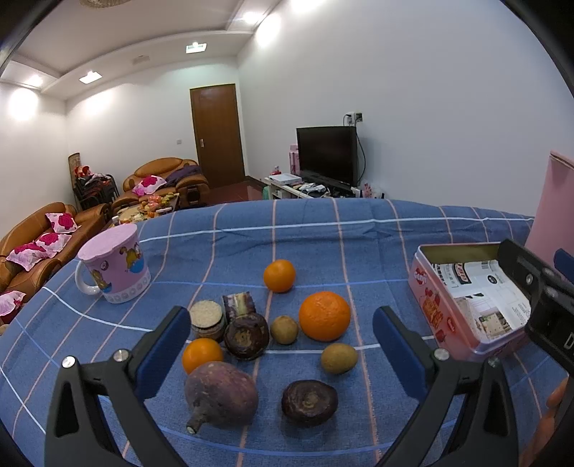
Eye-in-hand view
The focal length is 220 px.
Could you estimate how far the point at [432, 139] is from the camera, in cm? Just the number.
91.7

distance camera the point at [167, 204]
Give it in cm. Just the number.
184.9

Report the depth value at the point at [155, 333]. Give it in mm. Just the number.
77

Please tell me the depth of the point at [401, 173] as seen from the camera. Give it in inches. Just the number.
47.9

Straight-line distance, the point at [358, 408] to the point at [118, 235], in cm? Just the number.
33.6

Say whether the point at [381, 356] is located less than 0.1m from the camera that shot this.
No

